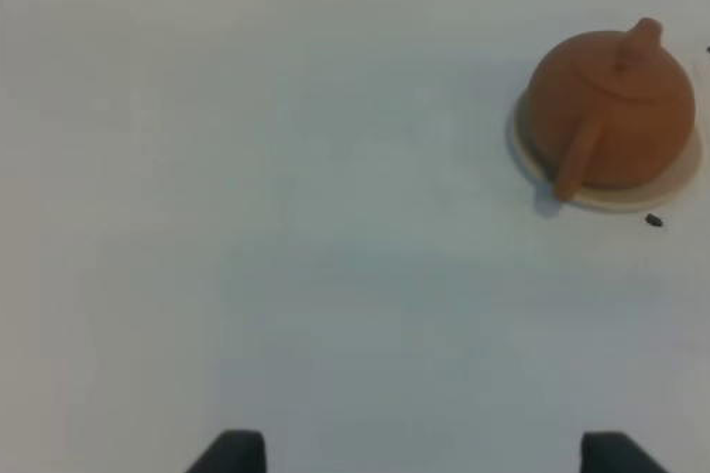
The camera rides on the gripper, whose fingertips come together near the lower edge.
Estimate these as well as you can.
1. I'm aiming for the beige coaster located at 672,177: left or right from here?
right
2. Tell me whether the jaws would still fall short of the beige coaster located at 672,177 once pushed 800 millimeters along their axis. (yes/no)
no
